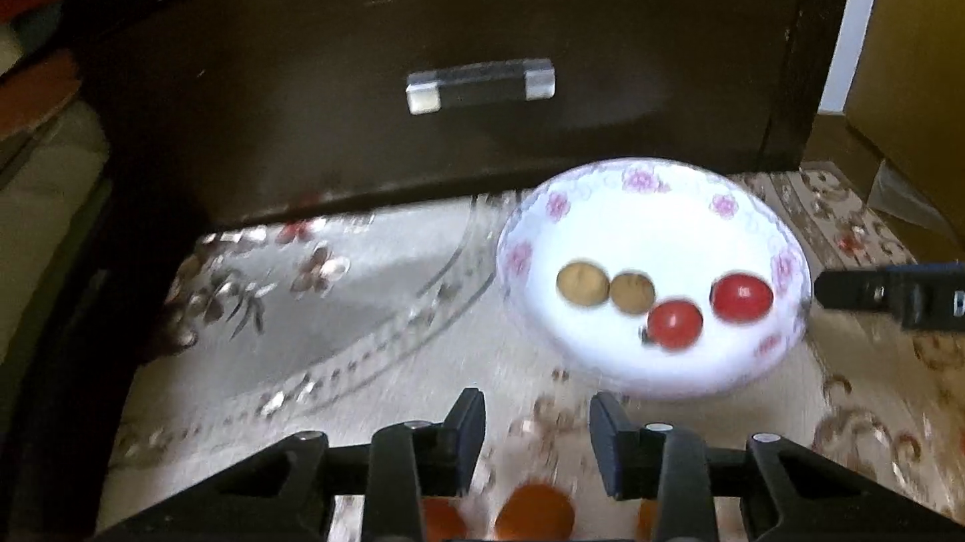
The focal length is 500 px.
Query: Judging from the image, how far is the small red tomato at x=676, y=322 from the white flowered plate at x=673, y=223? Tell me briefly.
Result: roughly 9.8 centimeters
Query: checking depth order, the white flowered plate at x=673, y=223 or the dark red tomato at x=743, y=297 nearer the camera? Answer in a sentence.
Result: I'd say the dark red tomato.
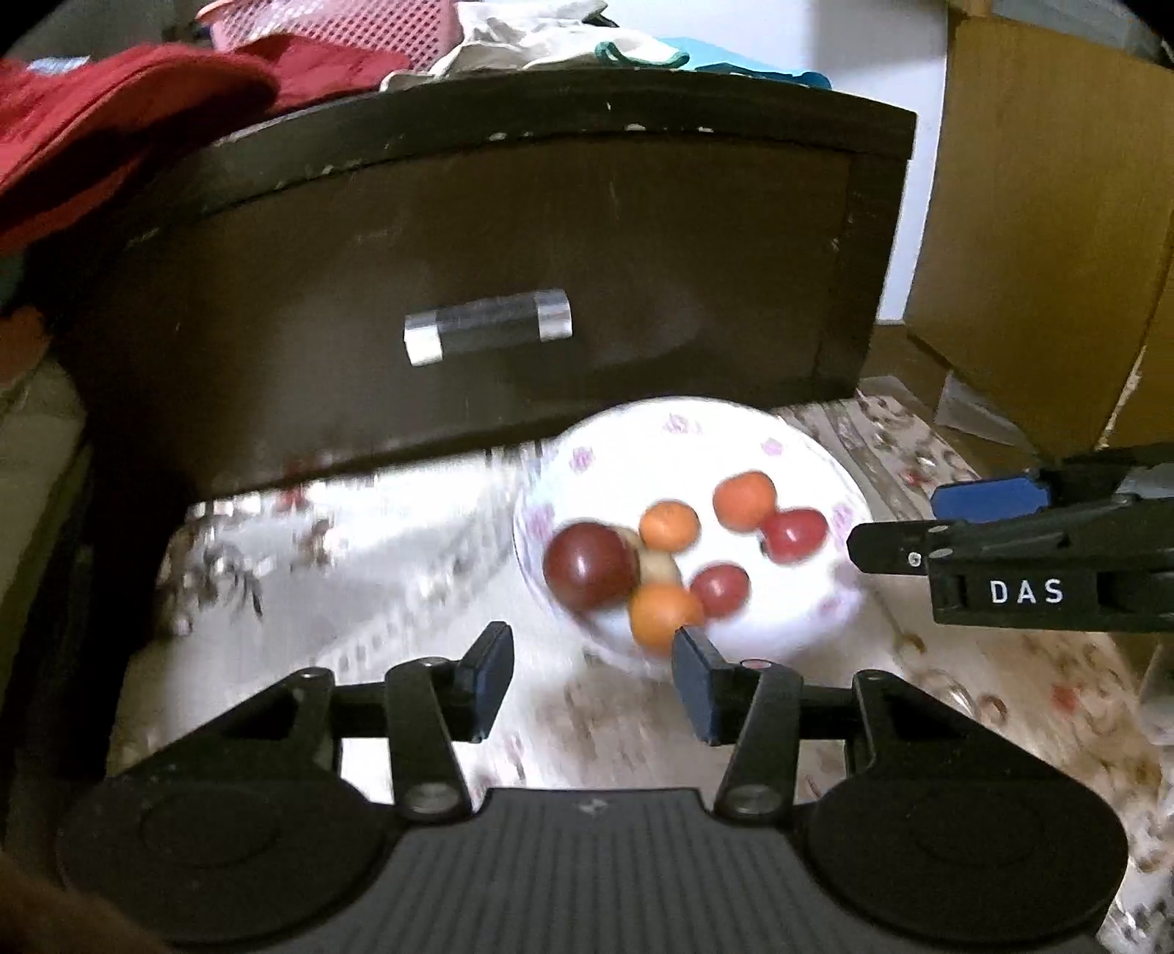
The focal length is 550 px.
Query: Judging from the image, how far is the dark red round fruit at x=588, y=564 from the white flowered plate at x=629, y=459? Tell me briefly.
Result: roughly 10.8 centimeters
Query: checking depth order, the dark red round fruit at x=588, y=564 or the white flowered plate at x=629, y=459 nearer the camera? Answer in a sentence.
Result: I'd say the dark red round fruit.
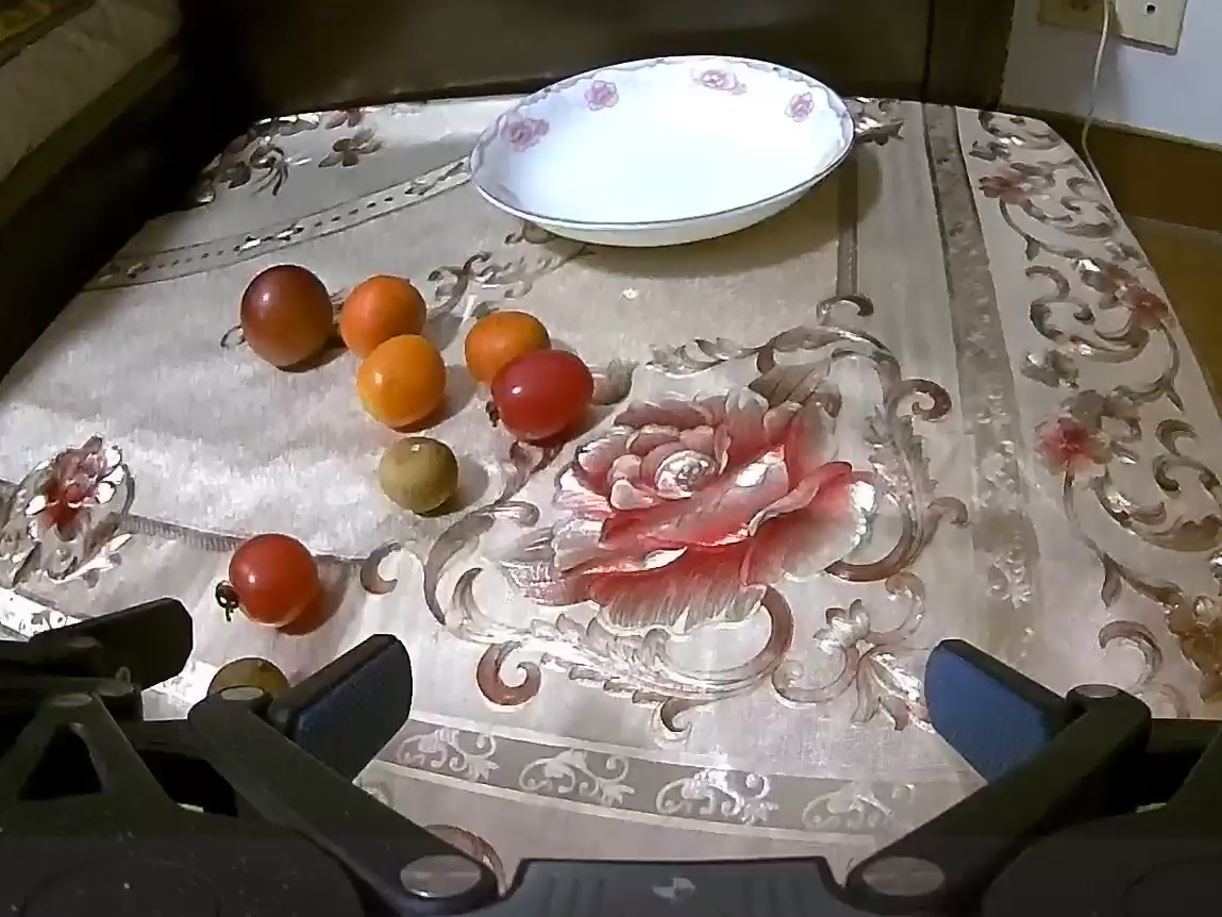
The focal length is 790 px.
Query: Judging from the image, how far is the dark red tomato at x=540, y=393 from the white plate at x=682, y=148? Tell me briefly.
Result: roughly 19.1 centimeters
Query: checking depth order, the white plate at x=682, y=148 or the dark red tomato at x=540, y=393 nearer the camera? Answer in a sentence.
Result: I'd say the dark red tomato.
